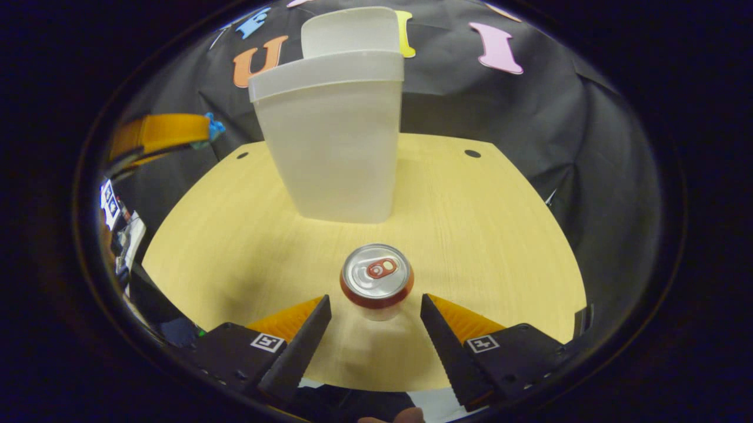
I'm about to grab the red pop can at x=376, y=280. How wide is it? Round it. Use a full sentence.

The red pop can at x=376, y=280 is approximately 2 inches in width.

